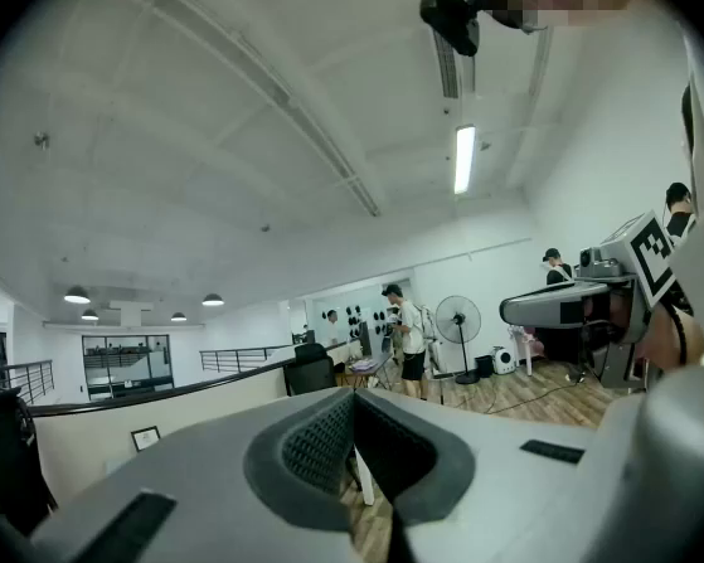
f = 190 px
Which is farther away in this picture, the spot at (465, 281) or the spot at (310, 282)? spot at (310, 282)
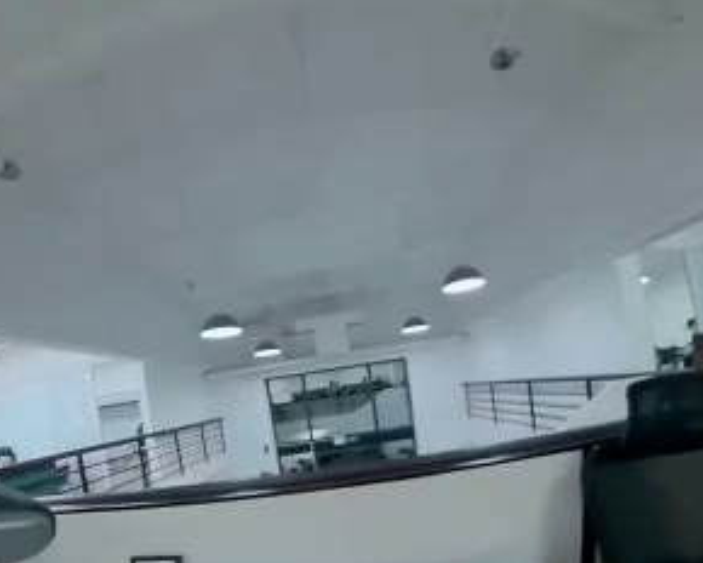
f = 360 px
Which is farther away in this picture, the spot at (282, 66) or the spot at (435, 253)? spot at (435, 253)
